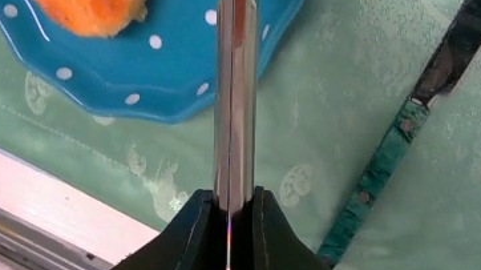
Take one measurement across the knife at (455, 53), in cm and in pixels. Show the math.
Real span ≈ 1.6 cm
Endpoints: (440, 45), (470, 62)
Apparent span = √((470 − 440)² + (62 − 45)²) = 34 px
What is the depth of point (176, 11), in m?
0.270
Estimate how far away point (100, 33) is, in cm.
26.1
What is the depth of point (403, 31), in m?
0.241
